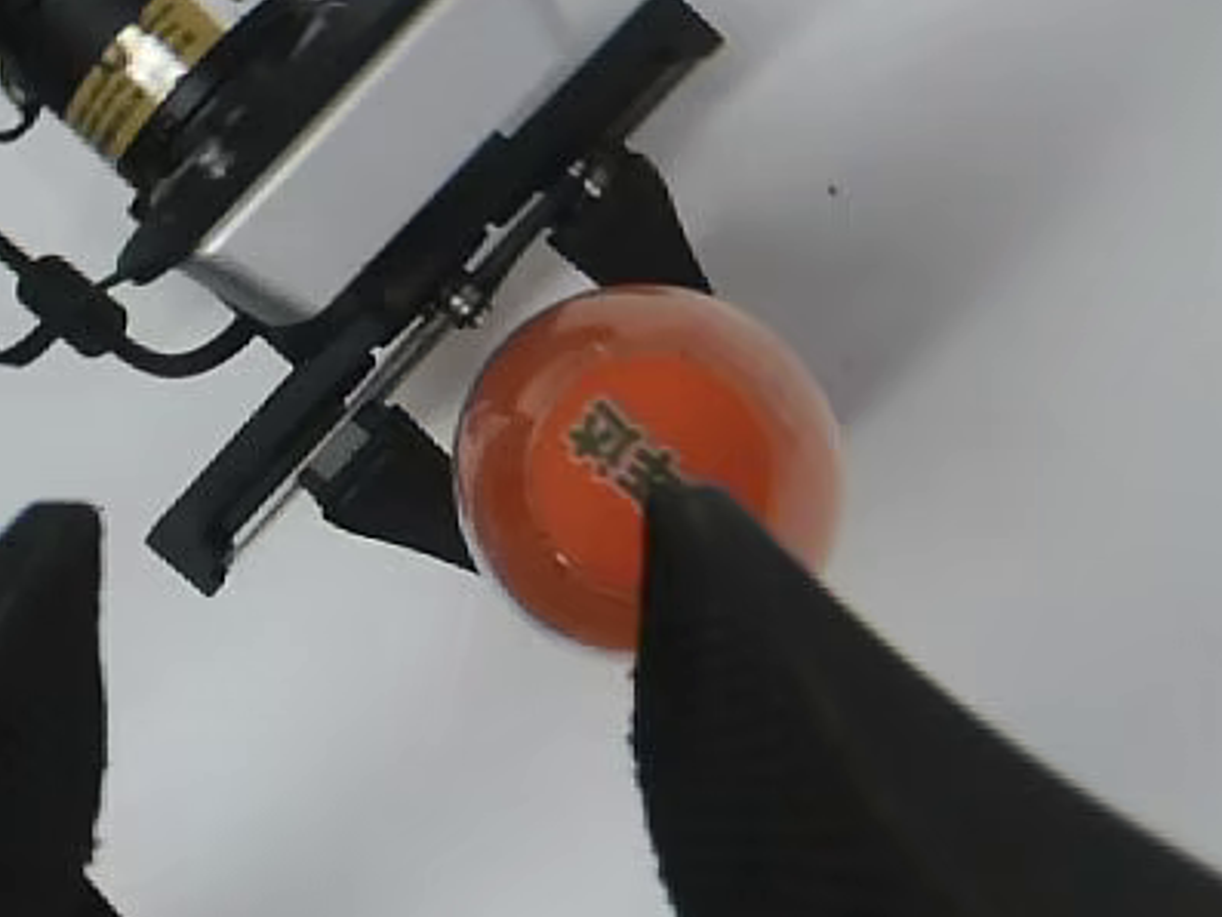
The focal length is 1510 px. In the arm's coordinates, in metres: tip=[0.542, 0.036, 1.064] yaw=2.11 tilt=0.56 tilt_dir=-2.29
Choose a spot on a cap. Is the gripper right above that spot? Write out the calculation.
Cap: at (638, 447)
Going straight down, the gripper lands at: (487, 543)
Gap right in the image ≈ 0.020 m
Gap up in the image ≈ 0.012 m
Image right, in the arm's axes = (cos(yaw), sin(yaw)) = (cos(2.11), sin(2.11)) = (-0.513, 0.858)
Image up, in the arm's axes = (-sin(yaw), cos(yaw)) = (-0.858, -0.513)
Move = gap right × image right + gap up × image up = 0.020 × (-0.513, 0.858) + 0.012 × (-0.858, -0.513) = (-0.021, 0.011) m
Goal = tip + move = (0.542, 0.036) + (-0.021, 0.011) = (0.521, 0.047) m
Distance to move = √((-0.021)² + 0.011²) = 0.024 m
Lined up (within 0.02 m)? 0.024 ≥ 0.02, so no
